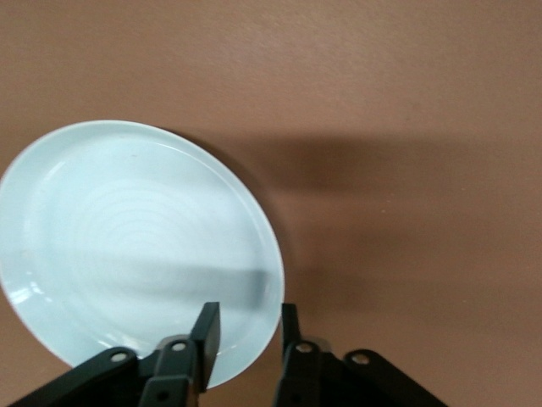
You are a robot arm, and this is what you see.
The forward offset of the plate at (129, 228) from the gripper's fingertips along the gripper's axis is 0.050 m.
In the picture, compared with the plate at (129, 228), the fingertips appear lower.
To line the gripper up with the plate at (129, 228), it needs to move 0.080 m left.
